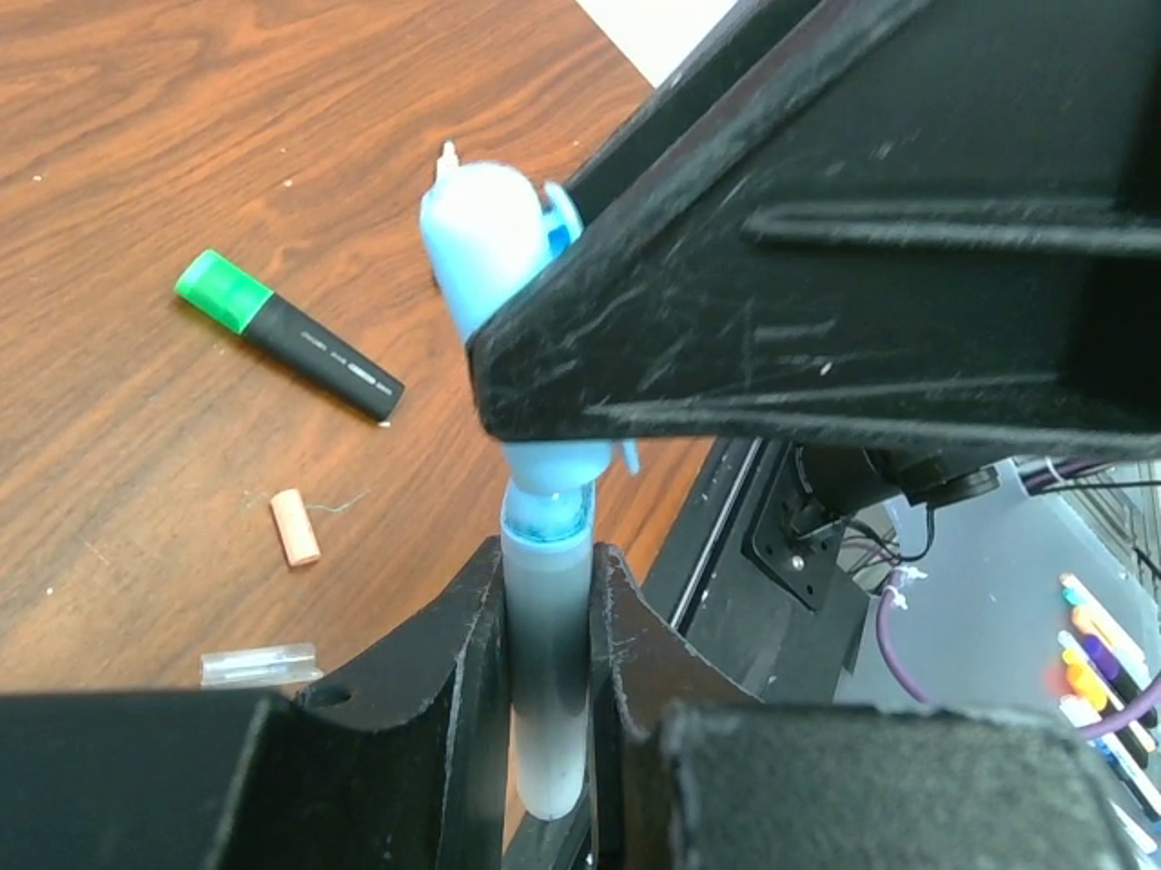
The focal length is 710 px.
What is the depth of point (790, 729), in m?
0.033
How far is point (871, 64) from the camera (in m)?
0.068
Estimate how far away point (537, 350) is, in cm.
7.7
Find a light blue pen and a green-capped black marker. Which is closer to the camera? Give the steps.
Light blue pen: pixel (485, 225), depth ~ 7.6 cm
Green-capped black marker: pixel (211, 285), depth ~ 30.3 cm
Comparison: 7.6 < 30.3
Answer: light blue pen
